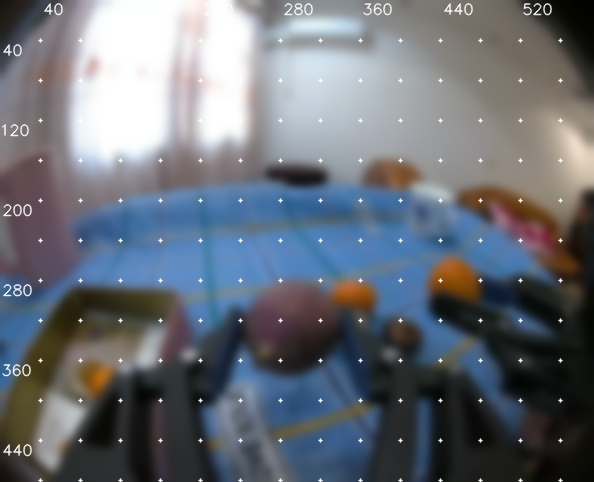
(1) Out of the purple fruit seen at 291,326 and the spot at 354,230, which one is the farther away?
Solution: spot at 354,230
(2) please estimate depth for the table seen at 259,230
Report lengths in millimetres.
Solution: 384
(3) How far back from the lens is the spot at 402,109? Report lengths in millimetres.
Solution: 1882
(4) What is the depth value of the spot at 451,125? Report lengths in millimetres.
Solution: 1802
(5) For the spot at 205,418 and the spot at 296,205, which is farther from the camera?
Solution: spot at 296,205
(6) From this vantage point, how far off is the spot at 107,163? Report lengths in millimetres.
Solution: 749
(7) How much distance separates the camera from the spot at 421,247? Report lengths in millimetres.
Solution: 368
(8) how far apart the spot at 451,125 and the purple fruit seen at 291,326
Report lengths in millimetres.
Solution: 2935
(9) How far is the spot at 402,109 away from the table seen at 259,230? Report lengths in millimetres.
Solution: 2490
